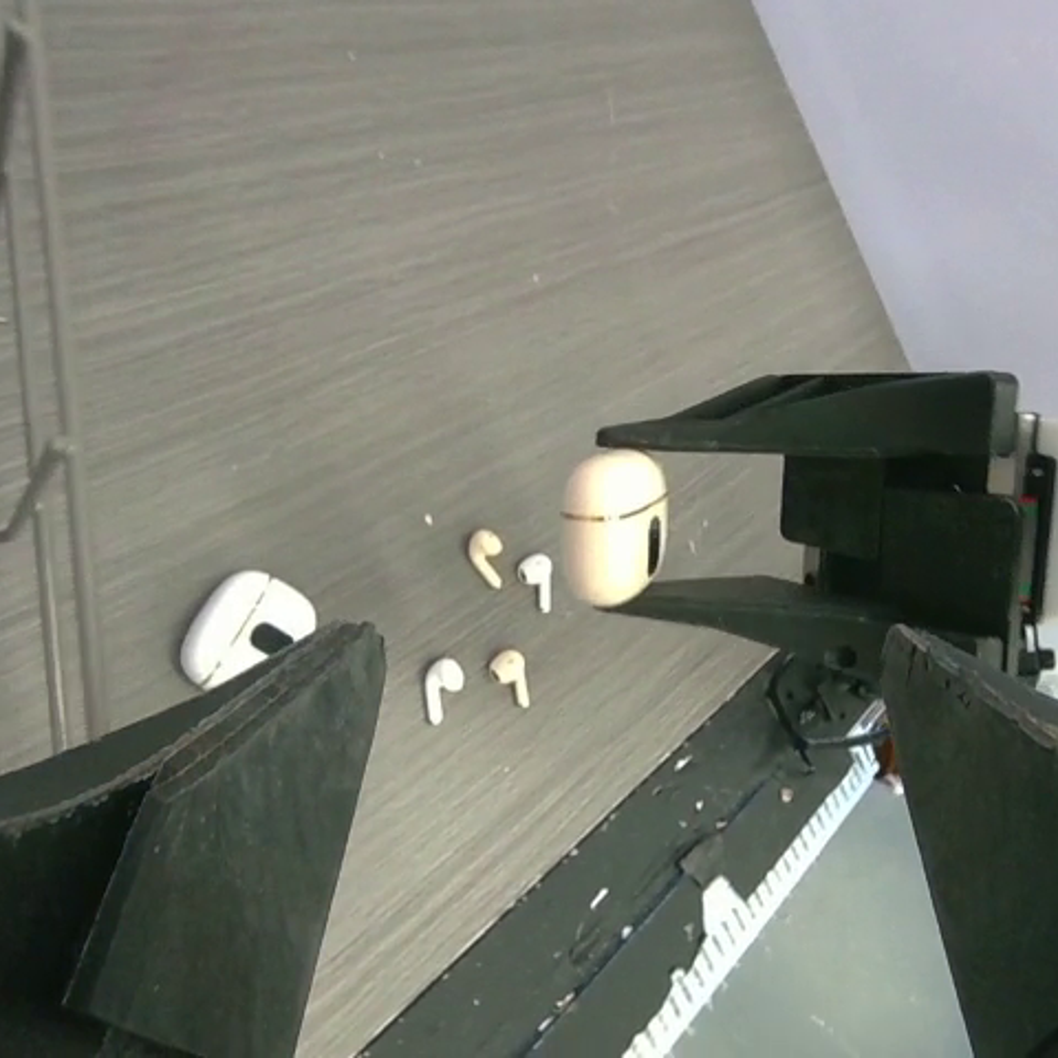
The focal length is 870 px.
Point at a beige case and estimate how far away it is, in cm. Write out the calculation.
Location: (616, 494)
Opposite edges: (614, 450), (614, 605)
Span in the image = 605 - 450 = 155 px
Physical span ≈ 4.5 cm
Distance from the camera = focal length · physical span / span in the image = 870 · 4.5 / 155 = 25.3 cm
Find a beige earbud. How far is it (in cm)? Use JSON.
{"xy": [508, 666], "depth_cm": 44.6}
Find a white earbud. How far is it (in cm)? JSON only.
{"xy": [444, 677], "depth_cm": 42.1}
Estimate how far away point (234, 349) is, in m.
0.398
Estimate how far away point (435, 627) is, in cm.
43.5
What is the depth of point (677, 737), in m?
0.524
